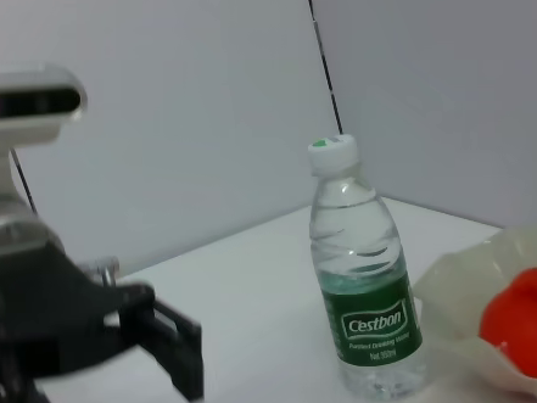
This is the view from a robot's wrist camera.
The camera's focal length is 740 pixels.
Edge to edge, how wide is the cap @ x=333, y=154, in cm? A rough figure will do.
3 centimetres
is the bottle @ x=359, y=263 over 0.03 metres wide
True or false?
true
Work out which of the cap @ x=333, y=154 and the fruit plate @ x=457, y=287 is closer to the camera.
the cap
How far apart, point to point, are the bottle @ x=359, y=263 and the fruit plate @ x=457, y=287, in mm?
111 millimetres
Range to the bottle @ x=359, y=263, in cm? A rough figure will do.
48 centimetres
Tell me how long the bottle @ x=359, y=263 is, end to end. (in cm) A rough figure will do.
19 centimetres
